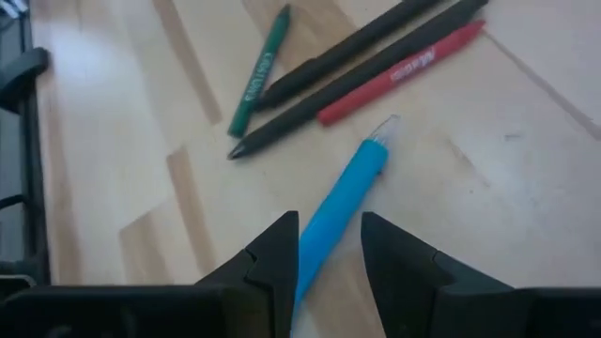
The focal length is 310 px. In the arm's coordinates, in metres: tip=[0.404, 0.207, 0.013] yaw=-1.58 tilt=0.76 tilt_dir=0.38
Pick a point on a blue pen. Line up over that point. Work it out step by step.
Blue pen: pixel (343, 201)
Spot straight below the gripper: (343, 229)
Gap right in the picture ≈ 0.001 m
Gap up in the picture ≈ 0.011 m
Picture right, in the arm's axes = (cos(yaw), sin(yaw)) = (cos(-1.58), sin(-1.58)) = (-0.009, -1.000)
Picture up, in the arm's axes = (-sin(yaw), cos(yaw)) = (1.000, -0.009)
Move = gap right · picture right + gap up · picture up = 0.001 · (-0.009, -1.000) + 0.011 · (1.000, -0.009) = (0.011, -0.001) m
New position = tip + move = (0.404, 0.207) + (0.011, -0.001) = (0.415, 0.206) m
Length of the move = √(0.011² + (-0.001)²) = 0.011 m
Lined up before the move (within 0.02 m)? 0.011 < 0.02, so yes
